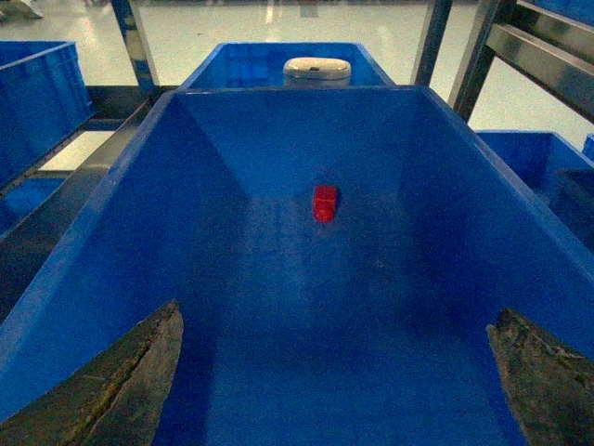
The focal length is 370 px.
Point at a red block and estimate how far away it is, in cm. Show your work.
Position in the image: (324, 202)
Edge pixels: (313, 203), (337, 203)
Apparent size = 337 - 313 = 24 px
Physical size ≈ 3.5 cm
Distance from the camera = focal length * physical size / apparent size = 370 * 3.5 / 24 = 54.0 cm
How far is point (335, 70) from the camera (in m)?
0.74
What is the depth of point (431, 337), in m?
0.39
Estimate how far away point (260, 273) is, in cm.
46.9
